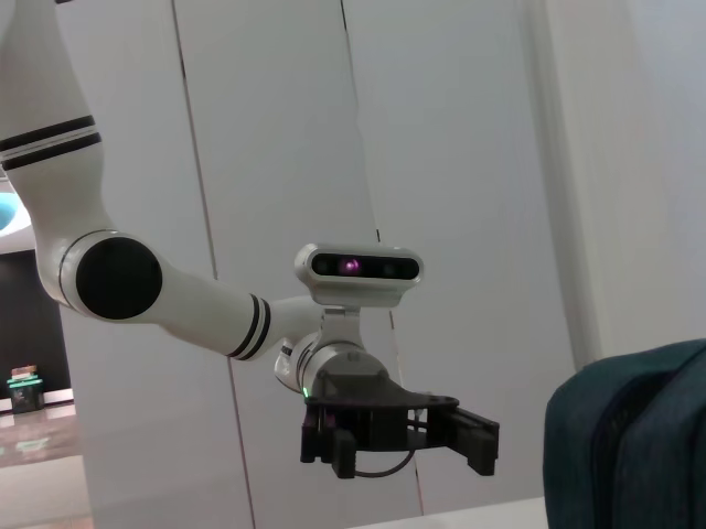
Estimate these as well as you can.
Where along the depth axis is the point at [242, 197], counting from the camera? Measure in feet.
5.2
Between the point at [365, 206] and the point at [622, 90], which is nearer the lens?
point at [622, 90]
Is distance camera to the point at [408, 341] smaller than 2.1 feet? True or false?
false
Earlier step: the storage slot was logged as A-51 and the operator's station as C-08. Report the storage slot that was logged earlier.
The storage slot was logged as A-51.
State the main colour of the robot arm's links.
The arm's links are mainly white.
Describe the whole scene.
A robot arm reaches in from the left, with a camera mounted above a dark two-fingered gripper. Behind it are pale wall panels with thin dark seams, and a dark fabric item that looks like a bag sits at the lower right. At the far left, a small container stands in front of a dark panel.
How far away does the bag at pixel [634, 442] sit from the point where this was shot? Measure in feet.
1.1
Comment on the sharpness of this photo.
The photo is slightly soft, with fine details smoothed over, but the main shapes are clear.
